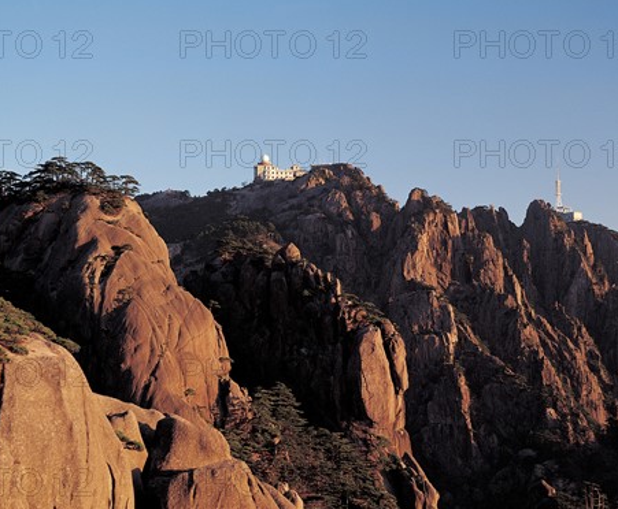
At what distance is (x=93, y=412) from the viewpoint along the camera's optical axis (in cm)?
5063

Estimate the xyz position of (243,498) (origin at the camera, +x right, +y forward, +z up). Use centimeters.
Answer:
(-330, 5406, -1227)

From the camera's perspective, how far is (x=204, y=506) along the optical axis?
5226 centimetres

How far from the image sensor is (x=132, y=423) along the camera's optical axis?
187 feet

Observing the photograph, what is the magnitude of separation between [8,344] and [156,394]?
31.3 meters

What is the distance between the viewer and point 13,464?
45482 mm

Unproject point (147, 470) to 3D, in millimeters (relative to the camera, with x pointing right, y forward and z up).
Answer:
(-8333, 55555, -11122)

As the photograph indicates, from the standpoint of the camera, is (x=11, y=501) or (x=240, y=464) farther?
(x=240, y=464)

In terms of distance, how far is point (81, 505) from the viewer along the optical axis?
155 feet

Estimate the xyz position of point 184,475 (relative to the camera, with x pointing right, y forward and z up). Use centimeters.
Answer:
(-616, 5323, -1093)

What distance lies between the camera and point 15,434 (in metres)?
46.2

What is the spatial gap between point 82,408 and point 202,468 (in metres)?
7.29

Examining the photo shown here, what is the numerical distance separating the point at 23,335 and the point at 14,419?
5467 millimetres

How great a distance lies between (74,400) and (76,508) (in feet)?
16.4

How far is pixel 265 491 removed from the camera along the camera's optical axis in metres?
57.1

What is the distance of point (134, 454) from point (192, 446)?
10.9 ft

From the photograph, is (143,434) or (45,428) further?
(143,434)

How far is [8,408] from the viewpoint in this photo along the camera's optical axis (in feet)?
153

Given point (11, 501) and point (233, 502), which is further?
point (233, 502)

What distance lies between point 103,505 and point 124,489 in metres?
1.89

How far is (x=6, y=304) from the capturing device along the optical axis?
223 feet
